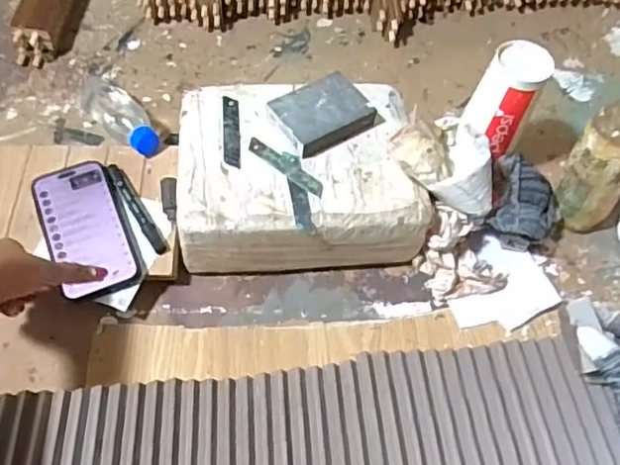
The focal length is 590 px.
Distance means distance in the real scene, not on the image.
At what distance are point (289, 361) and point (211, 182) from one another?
20.1 centimetres

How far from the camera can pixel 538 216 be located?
2.159 ft

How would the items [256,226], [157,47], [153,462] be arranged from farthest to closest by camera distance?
1. [157,47]
2. [256,226]
3. [153,462]

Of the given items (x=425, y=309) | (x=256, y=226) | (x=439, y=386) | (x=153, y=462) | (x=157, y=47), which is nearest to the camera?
(x=153, y=462)

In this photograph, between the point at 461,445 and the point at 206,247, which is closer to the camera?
the point at 461,445

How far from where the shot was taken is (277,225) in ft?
1.918

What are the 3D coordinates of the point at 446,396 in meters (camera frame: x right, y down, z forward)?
(0.114, 0.138, 0.496)

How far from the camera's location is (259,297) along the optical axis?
64.7 cm

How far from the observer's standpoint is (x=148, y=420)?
46.4 cm

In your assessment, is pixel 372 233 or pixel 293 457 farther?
pixel 372 233

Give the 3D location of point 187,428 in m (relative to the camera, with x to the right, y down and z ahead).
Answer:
(-0.096, 0.154, 0.462)

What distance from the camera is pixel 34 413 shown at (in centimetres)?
46.0

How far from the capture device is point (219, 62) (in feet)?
2.741

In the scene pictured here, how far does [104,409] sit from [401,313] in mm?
327

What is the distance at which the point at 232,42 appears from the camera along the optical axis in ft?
2.786

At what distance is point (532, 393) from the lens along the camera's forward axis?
0.505 meters

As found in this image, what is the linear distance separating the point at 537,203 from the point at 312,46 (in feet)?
1.303

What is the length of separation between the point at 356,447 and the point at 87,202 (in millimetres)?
386

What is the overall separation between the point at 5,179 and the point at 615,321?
638 millimetres

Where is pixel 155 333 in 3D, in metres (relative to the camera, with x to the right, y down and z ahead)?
(-0.160, 0.105, 0.612)

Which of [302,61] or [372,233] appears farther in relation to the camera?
[302,61]

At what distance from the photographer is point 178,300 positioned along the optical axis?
0.638 metres

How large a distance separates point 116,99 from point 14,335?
304 mm
